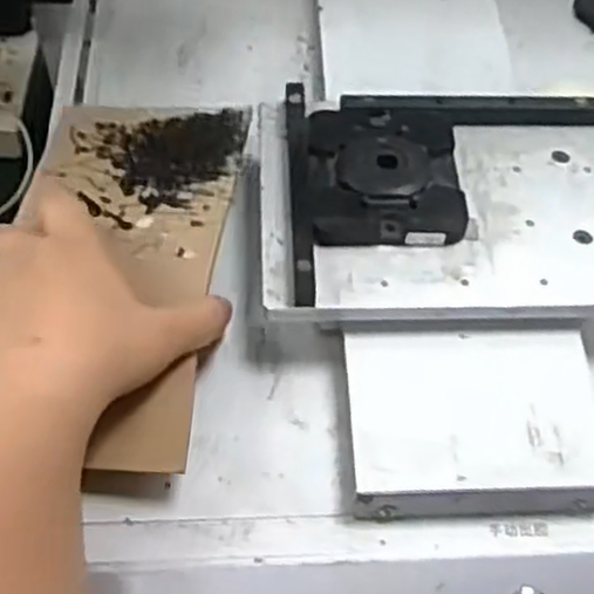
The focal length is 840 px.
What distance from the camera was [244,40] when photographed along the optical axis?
597mm

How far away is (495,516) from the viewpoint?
1.242ft

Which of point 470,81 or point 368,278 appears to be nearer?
point 368,278

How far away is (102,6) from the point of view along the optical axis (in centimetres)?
62.1

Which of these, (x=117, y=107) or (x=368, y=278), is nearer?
(x=368, y=278)

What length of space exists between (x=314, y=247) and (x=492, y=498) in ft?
0.490

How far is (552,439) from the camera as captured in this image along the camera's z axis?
38.0 cm

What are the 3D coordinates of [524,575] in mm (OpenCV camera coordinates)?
(105, 129, 368)

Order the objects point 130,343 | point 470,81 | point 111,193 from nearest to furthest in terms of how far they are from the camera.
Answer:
point 130,343
point 111,193
point 470,81

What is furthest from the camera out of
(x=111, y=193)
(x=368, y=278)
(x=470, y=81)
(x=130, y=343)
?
(x=470, y=81)

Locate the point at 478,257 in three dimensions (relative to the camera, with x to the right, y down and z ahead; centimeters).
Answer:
(9.2, -1.9, 42.7)

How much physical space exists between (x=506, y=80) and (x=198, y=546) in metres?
0.348

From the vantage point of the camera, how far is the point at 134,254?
44.9 cm

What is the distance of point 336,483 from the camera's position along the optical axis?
0.388 metres

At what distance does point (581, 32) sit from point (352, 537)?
0.420m

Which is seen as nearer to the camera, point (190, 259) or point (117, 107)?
point (190, 259)

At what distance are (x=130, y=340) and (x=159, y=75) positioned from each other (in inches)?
10.51

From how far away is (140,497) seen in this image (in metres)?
0.386

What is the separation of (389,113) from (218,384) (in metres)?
0.179

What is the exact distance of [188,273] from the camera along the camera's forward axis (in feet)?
1.441

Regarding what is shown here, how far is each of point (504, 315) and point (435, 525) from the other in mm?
111

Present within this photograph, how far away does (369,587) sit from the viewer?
36.2 centimetres

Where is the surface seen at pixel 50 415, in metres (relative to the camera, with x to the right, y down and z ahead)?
(-0.097, 0.047, 0.332)
